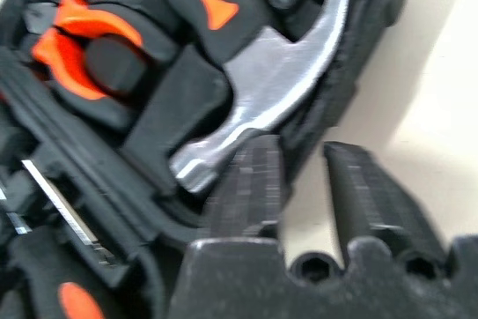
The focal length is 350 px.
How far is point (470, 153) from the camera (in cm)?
12.5
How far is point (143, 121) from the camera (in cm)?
14.5
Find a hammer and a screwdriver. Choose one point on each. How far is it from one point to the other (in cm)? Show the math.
Hammer: pixel (273, 72), depth ~ 12.5 cm
Screwdriver: pixel (79, 316), depth ~ 13.1 cm
Difference in the image plane ~ 11.8 cm
Depth difference = 13.1 - 12.5 = 0.6 cm
Distance = sqrt(difference in the image plane**2 + depth difference**2) = sqrt(11.8**2 + 0.6**2) = 11.8 cm
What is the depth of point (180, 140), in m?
0.136
